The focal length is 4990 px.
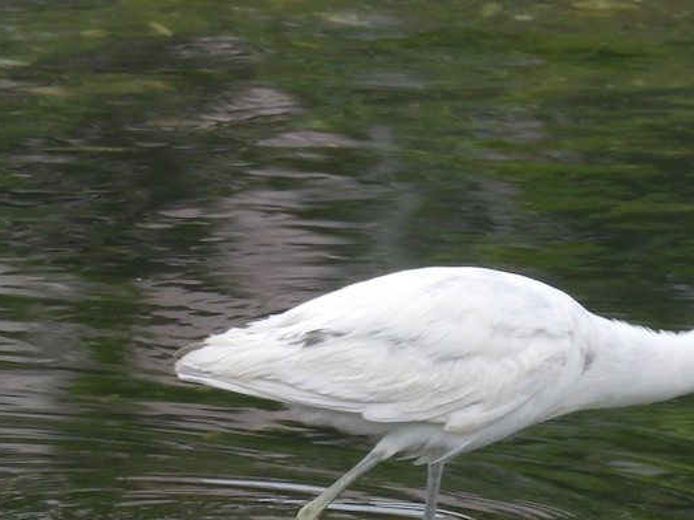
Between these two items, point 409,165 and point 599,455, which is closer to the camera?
point 599,455

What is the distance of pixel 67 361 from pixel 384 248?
2479 millimetres

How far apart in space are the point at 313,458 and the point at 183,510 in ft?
3.81

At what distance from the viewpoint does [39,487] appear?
13.1 metres

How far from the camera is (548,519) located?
13030 mm

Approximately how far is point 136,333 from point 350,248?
69.6 inches

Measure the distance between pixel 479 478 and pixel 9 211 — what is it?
4.18 meters

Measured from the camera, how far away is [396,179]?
18.6 meters

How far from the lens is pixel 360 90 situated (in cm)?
2058

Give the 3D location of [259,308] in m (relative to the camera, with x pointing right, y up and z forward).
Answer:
(-0.28, -0.15, 15.96)

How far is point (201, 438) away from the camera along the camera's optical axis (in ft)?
45.8

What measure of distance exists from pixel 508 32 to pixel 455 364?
9715 millimetres

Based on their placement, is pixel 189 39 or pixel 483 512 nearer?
pixel 483 512

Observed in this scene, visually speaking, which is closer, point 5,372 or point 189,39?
point 5,372

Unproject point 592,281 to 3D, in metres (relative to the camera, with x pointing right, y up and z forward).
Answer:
(0.81, -0.07, 16.53)

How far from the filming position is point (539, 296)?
12.9 m

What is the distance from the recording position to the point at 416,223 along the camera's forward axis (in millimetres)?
17596

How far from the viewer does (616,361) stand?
1306cm

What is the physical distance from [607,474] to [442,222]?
3.96 m

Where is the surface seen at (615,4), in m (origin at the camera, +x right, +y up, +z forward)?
(1.24, 1.18, 23.00)

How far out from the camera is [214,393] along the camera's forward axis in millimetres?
14796
